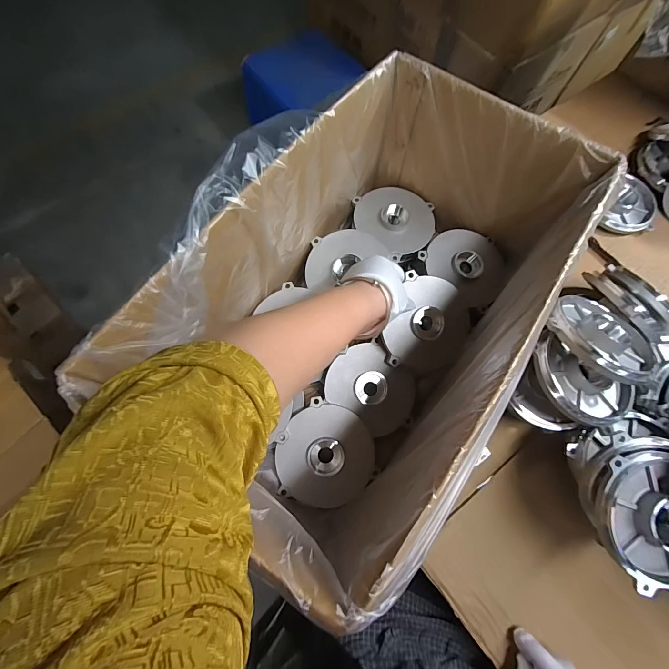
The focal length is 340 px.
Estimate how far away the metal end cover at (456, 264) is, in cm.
45.9
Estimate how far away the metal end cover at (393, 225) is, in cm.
47.9
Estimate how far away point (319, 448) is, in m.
0.38
